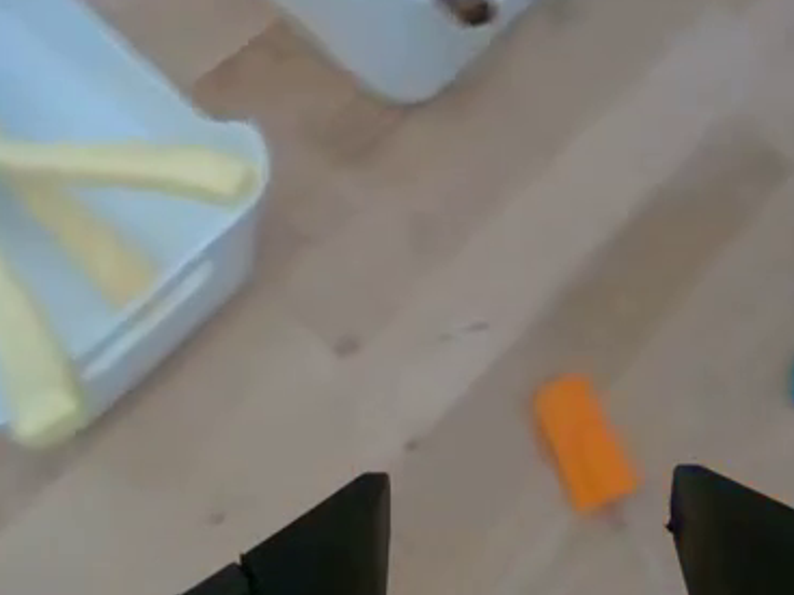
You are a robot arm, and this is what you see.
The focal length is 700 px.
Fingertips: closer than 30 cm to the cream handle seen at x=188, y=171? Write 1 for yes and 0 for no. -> 1
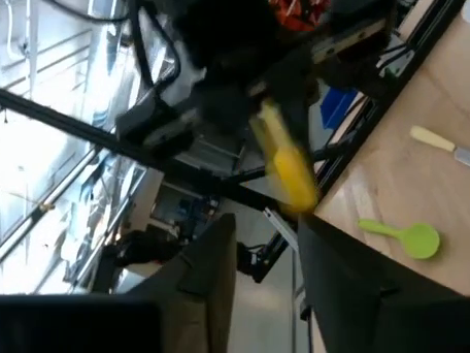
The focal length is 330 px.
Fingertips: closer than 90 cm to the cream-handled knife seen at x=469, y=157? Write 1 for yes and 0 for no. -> 1
